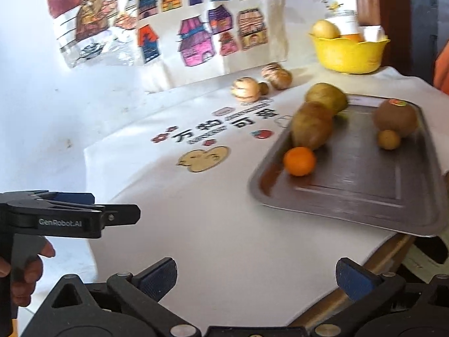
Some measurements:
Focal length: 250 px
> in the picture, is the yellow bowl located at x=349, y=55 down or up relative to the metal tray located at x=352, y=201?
up
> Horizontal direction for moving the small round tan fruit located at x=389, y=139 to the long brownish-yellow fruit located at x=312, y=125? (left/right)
left
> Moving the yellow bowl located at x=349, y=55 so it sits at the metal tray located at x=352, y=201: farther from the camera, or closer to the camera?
closer
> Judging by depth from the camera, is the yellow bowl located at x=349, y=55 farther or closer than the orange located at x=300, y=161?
farther
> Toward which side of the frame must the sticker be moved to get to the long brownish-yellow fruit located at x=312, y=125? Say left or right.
left
